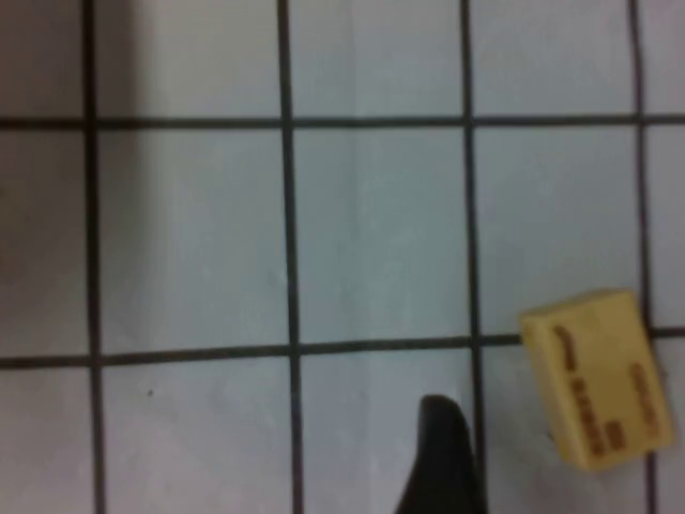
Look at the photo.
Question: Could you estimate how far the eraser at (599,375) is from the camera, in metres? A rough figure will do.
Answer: Looks like 0.16 metres.

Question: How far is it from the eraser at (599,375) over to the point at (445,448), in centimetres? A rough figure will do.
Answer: Best guess: 8 centimetres.

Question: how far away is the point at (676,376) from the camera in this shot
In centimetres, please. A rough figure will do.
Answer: 17 centimetres or so.

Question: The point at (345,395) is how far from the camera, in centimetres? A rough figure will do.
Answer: About 16 centimetres.

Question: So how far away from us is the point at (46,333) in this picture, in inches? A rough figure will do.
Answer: Looks like 6 inches.

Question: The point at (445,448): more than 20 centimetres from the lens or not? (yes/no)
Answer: no

